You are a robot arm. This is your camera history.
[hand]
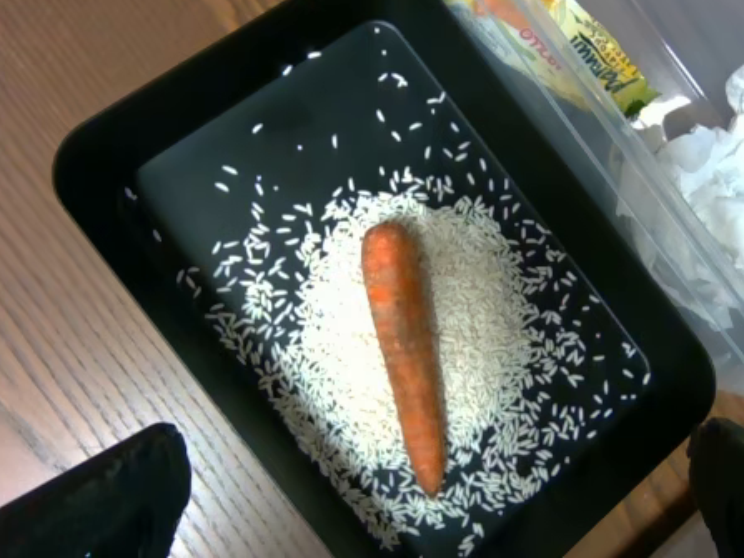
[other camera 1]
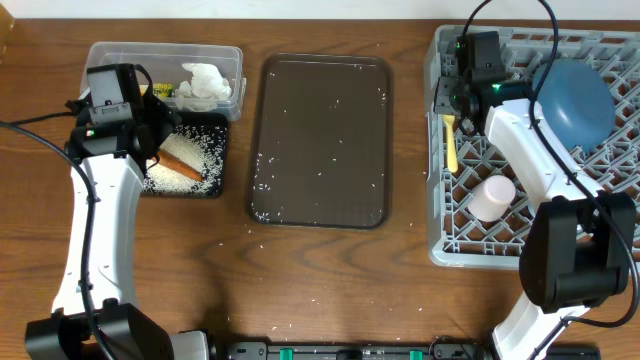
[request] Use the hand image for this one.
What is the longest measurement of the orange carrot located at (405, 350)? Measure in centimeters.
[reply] 13.0 cm
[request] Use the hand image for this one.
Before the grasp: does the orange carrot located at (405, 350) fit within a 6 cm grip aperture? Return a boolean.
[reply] true
